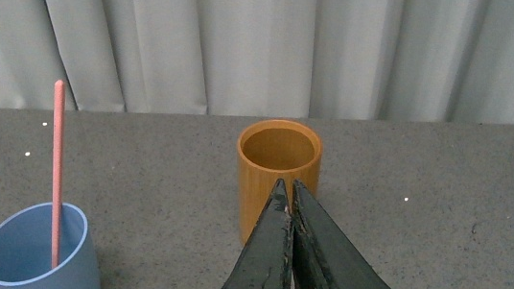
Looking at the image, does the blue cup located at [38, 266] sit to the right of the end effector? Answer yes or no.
No
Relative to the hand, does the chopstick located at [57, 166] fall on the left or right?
I'd say left.
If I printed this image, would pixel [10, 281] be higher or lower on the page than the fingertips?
In the image, pixel [10, 281] appears lower than the fingertips.
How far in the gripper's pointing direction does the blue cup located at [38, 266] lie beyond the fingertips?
Looks like 6 in.
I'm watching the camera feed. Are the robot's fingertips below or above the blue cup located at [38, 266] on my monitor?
In the picture, the robot's fingertips are above the blue cup located at [38, 266].
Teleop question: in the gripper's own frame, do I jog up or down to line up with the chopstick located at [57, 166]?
Move down.
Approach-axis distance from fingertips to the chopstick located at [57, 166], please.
6 in forward.
